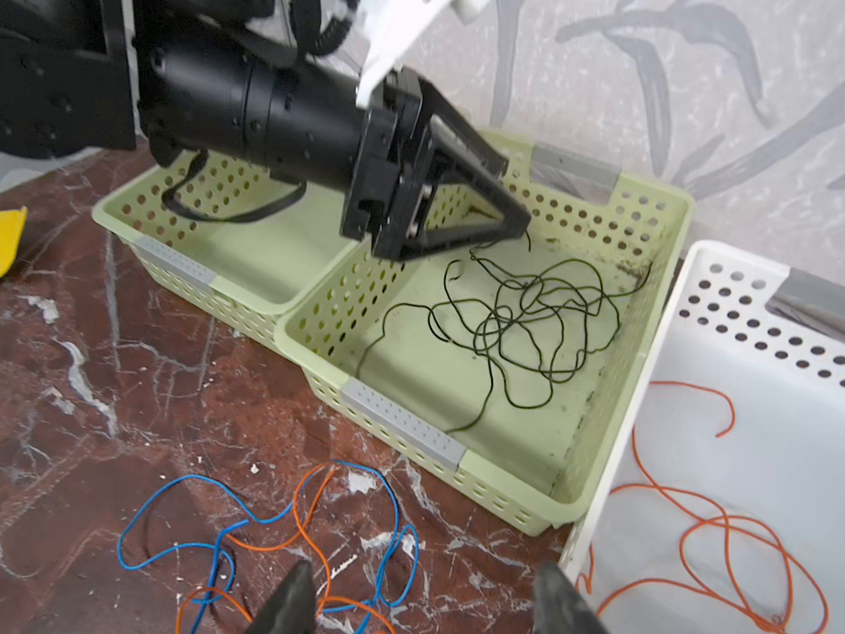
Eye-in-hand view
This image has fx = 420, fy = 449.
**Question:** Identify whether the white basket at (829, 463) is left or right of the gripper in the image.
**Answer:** right

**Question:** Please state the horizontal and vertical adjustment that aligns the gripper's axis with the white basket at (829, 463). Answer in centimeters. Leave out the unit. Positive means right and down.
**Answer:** (29.2, 12.4)

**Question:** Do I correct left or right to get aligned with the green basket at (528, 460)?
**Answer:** right

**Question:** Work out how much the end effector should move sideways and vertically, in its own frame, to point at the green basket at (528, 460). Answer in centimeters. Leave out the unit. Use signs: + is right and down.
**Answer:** (7.6, 12.4)

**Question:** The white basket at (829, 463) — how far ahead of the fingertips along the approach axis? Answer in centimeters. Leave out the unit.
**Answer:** 17.3

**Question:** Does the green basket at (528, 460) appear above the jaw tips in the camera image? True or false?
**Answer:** True

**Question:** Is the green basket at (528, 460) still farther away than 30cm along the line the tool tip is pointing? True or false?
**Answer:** False

